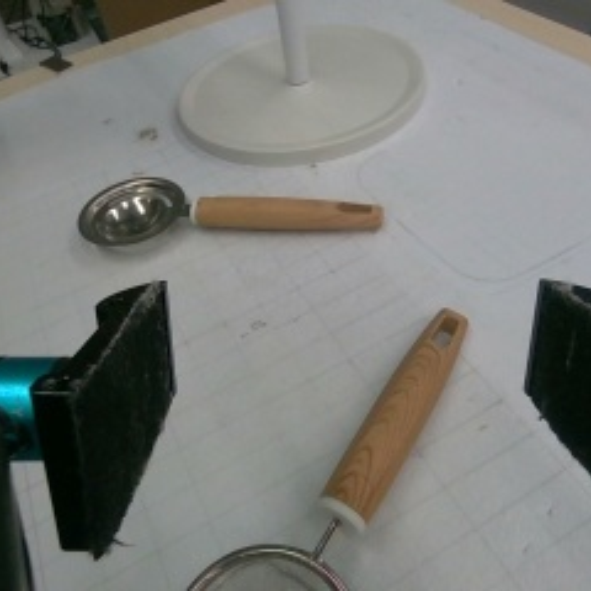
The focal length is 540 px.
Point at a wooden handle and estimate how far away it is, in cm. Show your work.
Pixel: (220, 213)
Edge pixels: (193, 214), (382, 214)
Size in the image = 382 - 193 = 189 px
True size ≈ 12.0 cm
Depth = focal length * true size / size in the image = 540 * 12.0 / 189 = 34.3 cm
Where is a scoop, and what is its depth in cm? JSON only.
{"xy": [131, 213], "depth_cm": 37.0}
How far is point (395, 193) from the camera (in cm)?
35.7
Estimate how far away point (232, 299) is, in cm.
31.5
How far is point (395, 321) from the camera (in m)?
0.288
